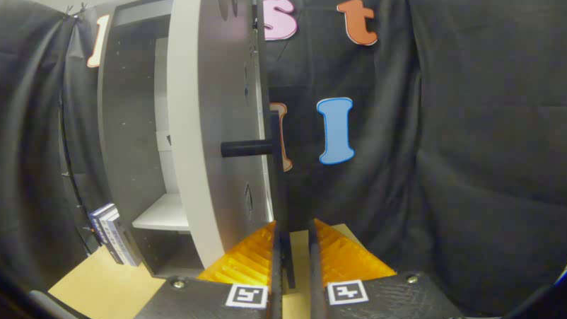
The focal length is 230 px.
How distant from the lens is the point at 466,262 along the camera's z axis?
0.713 metres

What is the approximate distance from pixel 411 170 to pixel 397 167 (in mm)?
98

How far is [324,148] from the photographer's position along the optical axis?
1005 millimetres

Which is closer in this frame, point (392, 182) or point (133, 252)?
point (133, 252)

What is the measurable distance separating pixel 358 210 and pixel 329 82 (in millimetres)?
733

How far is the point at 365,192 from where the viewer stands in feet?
3.580

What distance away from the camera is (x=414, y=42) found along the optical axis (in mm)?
908

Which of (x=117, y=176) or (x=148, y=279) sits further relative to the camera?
(x=148, y=279)

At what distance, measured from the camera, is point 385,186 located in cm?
109.6

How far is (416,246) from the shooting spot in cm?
109.6

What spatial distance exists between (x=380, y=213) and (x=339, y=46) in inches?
38.88

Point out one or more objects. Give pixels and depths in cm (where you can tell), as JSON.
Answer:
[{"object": "tan tabletop", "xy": [109, 288]}, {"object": "white shelf", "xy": [163, 214], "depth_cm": 54.4}, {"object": "cabinet", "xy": [133, 117], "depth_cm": 54.3}, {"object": "black handle", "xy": [254, 148]}]

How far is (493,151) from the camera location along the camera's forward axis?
619mm

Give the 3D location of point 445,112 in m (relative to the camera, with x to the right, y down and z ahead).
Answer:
(0.736, -0.224, 0.846)

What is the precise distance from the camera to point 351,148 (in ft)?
3.366

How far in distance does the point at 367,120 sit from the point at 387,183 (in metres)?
0.389

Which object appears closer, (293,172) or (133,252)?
(133,252)

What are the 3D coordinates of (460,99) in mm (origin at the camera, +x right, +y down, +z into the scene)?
(760, -270, 750)
